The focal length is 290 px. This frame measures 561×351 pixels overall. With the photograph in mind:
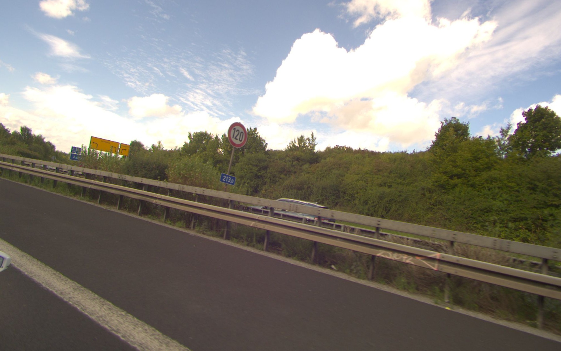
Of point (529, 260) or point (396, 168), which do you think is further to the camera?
point (396, 168)

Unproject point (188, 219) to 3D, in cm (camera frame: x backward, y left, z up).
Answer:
(-962, 312, -116)

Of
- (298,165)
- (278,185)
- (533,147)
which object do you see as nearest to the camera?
(533,147)

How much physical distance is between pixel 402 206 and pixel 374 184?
15.8ft

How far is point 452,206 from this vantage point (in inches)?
1085

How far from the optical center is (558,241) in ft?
16.9

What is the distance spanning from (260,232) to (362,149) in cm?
5074

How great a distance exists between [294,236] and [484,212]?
87.0ft

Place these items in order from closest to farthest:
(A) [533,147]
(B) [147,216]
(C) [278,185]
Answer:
(B) [147,216]
(A) [533,147]
(C) [278,185]

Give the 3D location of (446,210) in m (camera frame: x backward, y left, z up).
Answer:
(-28.05, -16.05, -2.52)

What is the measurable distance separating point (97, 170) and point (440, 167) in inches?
1233

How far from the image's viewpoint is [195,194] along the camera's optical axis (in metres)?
8.51

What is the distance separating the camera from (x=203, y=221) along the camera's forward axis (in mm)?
8523

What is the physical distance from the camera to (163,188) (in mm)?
10387

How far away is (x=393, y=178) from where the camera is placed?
33078 mm

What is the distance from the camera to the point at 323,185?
3538 centimetres

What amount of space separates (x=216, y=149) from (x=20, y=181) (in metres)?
45.8

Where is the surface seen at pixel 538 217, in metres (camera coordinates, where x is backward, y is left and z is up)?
(-23.82, -21.20, -2.71)

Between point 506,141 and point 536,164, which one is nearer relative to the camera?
point 536,164

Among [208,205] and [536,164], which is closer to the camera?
[208,205]

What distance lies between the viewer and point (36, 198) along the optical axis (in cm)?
962

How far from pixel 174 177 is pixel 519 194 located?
28610 mm

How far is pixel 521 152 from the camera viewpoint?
29763mm
